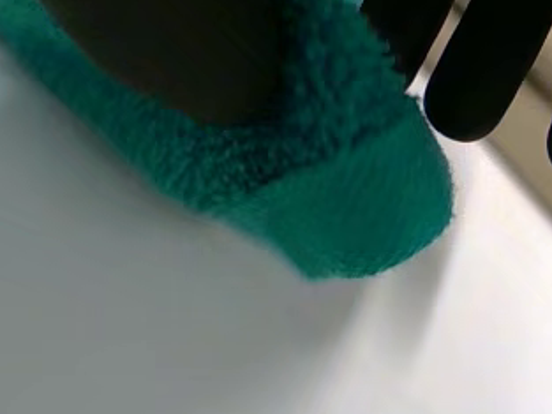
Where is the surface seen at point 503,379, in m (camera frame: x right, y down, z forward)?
(0.057, 0.043, 0.170)

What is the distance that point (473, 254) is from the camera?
0.619ft

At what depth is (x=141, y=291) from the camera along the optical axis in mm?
134

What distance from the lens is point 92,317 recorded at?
0.416 feet

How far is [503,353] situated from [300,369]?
0.063 metres

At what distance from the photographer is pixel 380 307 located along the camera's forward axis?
161 millimetres

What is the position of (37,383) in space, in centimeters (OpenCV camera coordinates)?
(-3.7, 2.7, 11.6)

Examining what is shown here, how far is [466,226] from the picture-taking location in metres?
0.193

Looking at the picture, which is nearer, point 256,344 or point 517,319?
point 256,344

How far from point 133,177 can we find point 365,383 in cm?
6.4

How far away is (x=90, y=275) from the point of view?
131 millimetres

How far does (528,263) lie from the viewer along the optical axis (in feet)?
0.656

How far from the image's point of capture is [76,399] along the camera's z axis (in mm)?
118

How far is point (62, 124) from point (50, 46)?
0.016m

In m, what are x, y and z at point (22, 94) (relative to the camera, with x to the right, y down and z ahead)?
(-0.049, -0.022, 0.143)

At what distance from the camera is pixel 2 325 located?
11.9 cm

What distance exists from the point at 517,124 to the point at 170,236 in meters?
0.140

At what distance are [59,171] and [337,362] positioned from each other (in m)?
0.067
